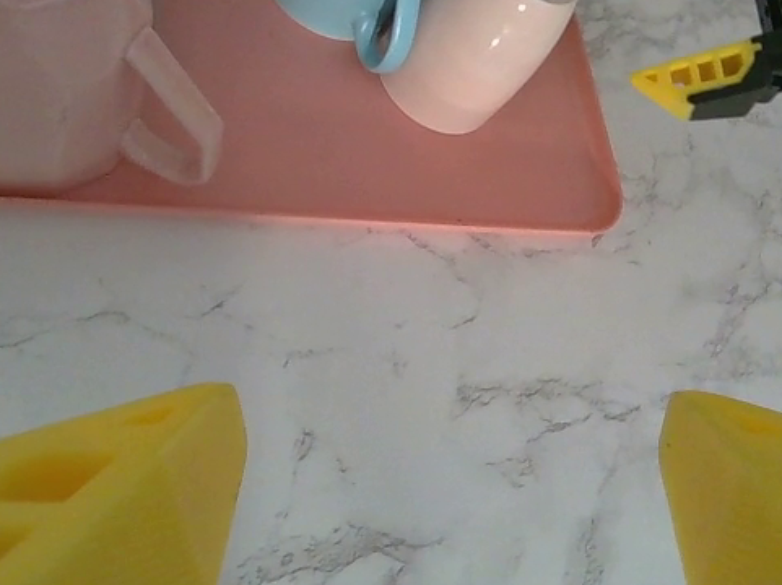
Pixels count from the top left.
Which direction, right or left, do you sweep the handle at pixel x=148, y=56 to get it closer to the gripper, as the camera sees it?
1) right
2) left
1)
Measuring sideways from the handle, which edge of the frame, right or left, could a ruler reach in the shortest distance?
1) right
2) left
2)
